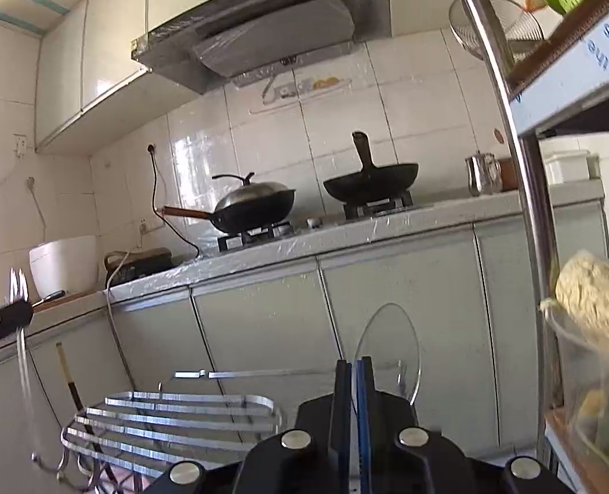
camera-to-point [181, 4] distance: 1093 mm
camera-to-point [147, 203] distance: 1656 mm
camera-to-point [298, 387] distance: 942 mm
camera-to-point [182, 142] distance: 1583 mm
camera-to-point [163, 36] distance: 1006 mm
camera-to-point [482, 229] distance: 778 mm
